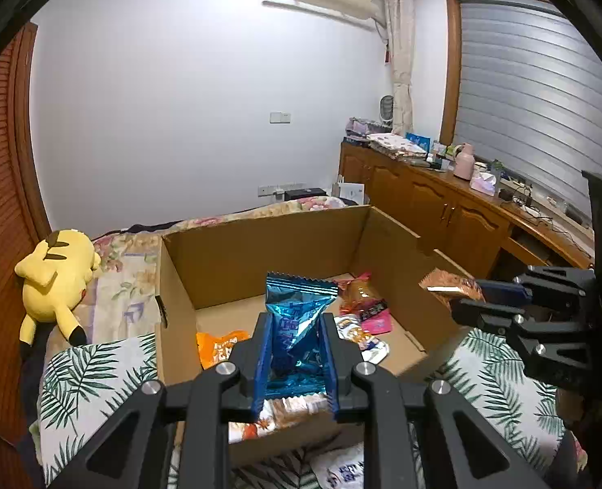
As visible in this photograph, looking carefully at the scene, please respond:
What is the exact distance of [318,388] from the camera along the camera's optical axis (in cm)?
10.5

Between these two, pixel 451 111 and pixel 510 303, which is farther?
pixel 451 111

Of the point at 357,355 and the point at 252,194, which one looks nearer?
the point at 357,355

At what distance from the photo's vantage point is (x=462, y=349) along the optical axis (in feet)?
0.942

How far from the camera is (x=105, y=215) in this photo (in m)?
1.463

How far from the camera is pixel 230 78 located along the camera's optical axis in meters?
1.443

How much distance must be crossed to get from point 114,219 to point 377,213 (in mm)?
1934

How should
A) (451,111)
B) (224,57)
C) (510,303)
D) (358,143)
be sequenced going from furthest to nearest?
(358,143) > (451,111) > (224,57) > (510,303)

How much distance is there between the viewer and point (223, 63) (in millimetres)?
1353

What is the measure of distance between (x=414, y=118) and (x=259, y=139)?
4.230 feet

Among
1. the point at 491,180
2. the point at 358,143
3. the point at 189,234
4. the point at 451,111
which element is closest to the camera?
the point at 189,234

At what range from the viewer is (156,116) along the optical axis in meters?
1.339

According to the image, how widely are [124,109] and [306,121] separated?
4.658 ft

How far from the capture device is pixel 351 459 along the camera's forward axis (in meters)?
0.161

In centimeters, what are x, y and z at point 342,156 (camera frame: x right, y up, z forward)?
(37.7, 81.1, 216.9)

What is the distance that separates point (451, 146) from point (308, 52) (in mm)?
1320

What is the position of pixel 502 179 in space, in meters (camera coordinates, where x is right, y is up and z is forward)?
(1.338, 0.451, 1.219)

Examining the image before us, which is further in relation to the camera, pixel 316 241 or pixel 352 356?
pixel 316 241

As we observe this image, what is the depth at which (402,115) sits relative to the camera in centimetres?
170.6

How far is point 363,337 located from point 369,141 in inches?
72.90

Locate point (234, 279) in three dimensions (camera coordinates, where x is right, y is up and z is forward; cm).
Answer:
(-9.1, -4.7, 33.3)

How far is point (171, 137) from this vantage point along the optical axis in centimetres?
147.1

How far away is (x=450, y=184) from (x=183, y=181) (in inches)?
71.22
